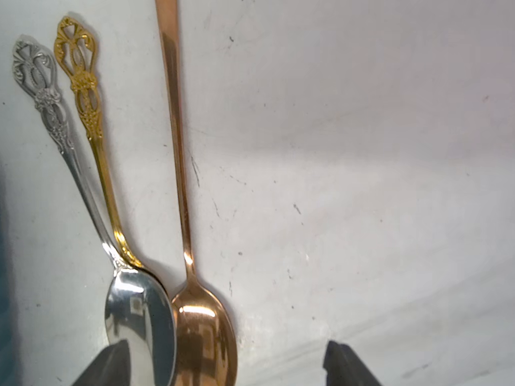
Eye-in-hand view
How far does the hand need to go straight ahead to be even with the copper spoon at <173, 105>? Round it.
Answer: About 9 cm along the axis.
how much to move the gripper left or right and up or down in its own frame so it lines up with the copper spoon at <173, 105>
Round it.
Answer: Move the gripper 3 cm left and 4 cm up.
